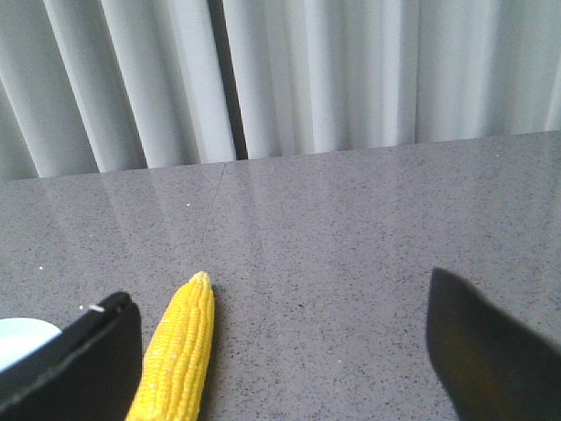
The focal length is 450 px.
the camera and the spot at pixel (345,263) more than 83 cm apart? no
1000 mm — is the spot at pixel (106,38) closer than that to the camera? yes
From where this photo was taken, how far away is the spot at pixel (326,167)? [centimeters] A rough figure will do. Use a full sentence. From where the picture was taken, the spot at pixel (326,167) is about 70 cm away.
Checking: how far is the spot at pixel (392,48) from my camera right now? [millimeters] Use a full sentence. In this image, the depth of the spot at pixel (392,48) is roughly 667 mm.
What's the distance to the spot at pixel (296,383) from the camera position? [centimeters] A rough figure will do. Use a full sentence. The distance from the camera to the spot at pixel (296,383) is 37 cm.
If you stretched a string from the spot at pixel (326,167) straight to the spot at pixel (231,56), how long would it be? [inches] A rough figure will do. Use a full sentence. In the real scene, the spot at pixel (326,167) and the spot at pixel (231,56) are separated by 9 in, point to point.
